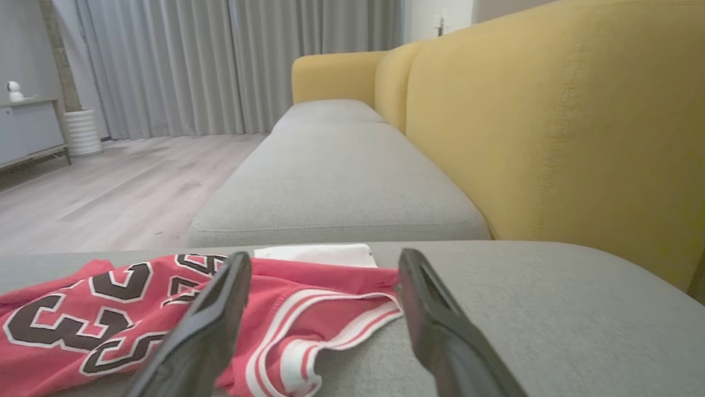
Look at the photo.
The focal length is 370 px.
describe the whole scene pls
A gripper with two dark fingers is over a grey sofa seat, with a crumpled red garment with black and white lettering in front of it. The sofa's yellow back runs along the right side. Behind it are grey curtains, a pale floor, and a low cabinet next to a white ribbed pot on the left.
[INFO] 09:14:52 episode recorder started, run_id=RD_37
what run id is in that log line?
The run id is RD_37.
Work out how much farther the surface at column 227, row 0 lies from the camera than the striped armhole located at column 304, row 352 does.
3.2 meters
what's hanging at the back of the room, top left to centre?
Those are long grey curtains.
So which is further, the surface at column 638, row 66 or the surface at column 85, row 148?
the surface at column 85, row 148
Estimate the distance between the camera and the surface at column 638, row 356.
0.3 meters
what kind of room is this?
It looks like a living room with a pale wood-look floor.
